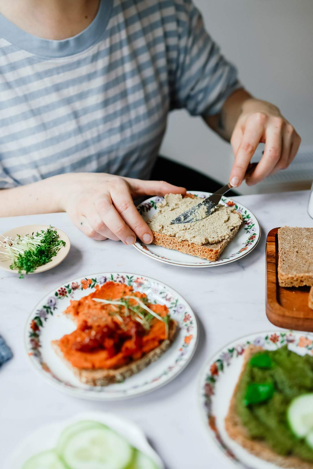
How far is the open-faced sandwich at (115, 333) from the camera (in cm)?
62.7
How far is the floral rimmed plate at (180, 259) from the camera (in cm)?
79.3
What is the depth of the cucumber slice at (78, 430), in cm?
56.2
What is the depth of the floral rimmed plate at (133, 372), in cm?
65.4
